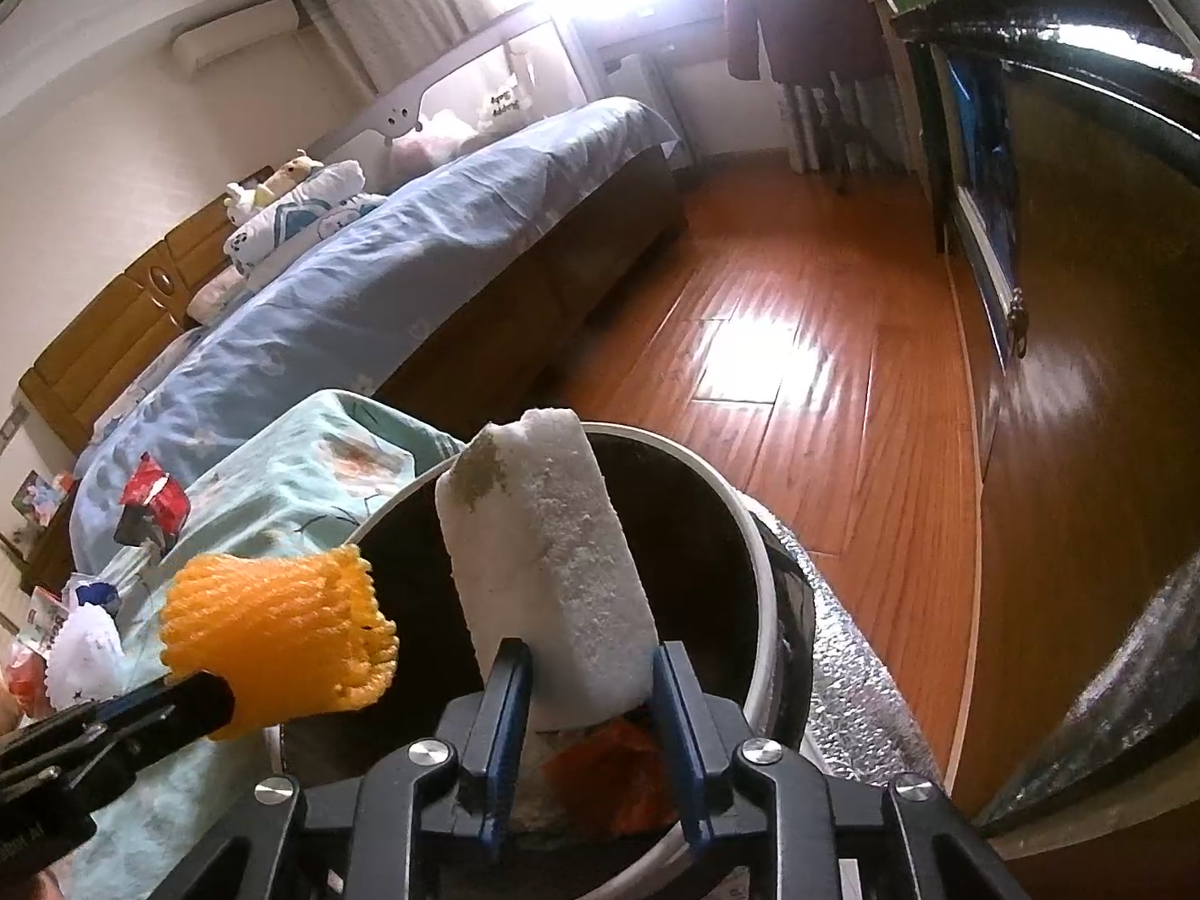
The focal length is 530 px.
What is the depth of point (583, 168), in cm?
106.7
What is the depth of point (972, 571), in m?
0.55
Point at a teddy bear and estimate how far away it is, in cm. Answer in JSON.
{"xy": [245, 200], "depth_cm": 133.9}
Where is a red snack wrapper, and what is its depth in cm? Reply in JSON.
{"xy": [156, 505], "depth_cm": 30.2}
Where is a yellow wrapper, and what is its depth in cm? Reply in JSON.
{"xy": [297, 635], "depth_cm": 13.2}
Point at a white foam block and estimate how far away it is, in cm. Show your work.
Pixel: (541, 563)
Opposite edges: (491, 425), (594, 723)
Span in pixels = √((594 - 491)² + (723 - 425)²) = 315 px
Physical span ≈ 7.2 cm
Distance = focal length · physical span / span in pixels = 530 · 7.2 / 315 = 12.1 cm
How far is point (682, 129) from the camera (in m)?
1.82
